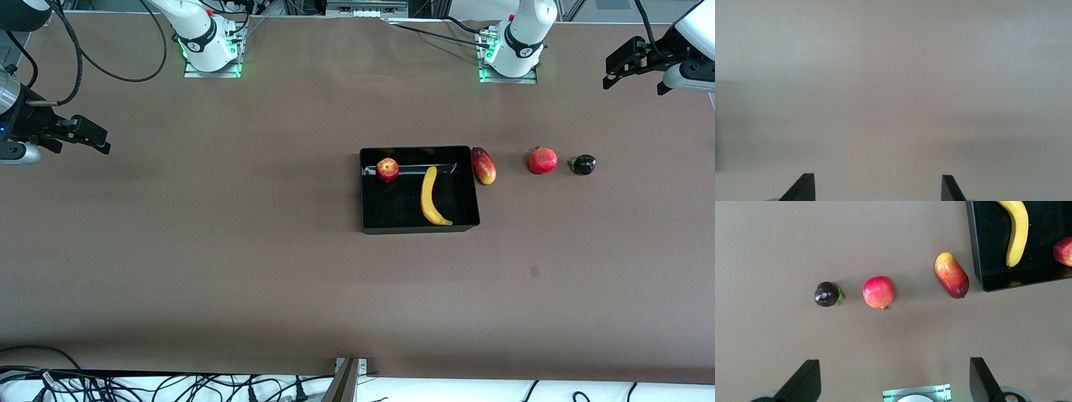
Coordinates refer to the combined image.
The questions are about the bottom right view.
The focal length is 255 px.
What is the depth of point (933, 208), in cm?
63.0
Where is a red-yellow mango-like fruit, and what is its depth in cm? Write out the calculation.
Pixel: (952, 274)
Edge pixels: (938, 256), (965, 295)
Size in the image = sqrt((965 - 938)**2 + (295 - 256)**2) = 47 px
Physical size ~ 11.6 cm
Depth = focal length * physical size / size in the image = 255 * 11.6 / 47 = 62.9 cm
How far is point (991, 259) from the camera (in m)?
0.66
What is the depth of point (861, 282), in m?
0.67
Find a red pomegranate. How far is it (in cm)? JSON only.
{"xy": [878, 291], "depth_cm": 60.6}
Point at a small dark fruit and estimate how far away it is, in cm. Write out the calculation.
Pixel: (827, 294)
Edge pixels: (815, 290), (839, 299)
Size in the image = sqrt((839 - 815)**2 + (299 - 290)**2) = 26 px
Physical size ~ 6.1 cm
Depth = focal length * physical size / size in the image = 255 * 6.1 / 26 = 59.8 cm
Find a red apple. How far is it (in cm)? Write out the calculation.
Pixel: (1071, 251)
Edge pixels: (1070, 237), (1070, 267)
Size in the image = 267 - 237 = 30 px
Physical size ~ 7.1 cm
Depth = focal length * physical size / size in the image = 255 * 7.1 / 30 = 60.4 cm
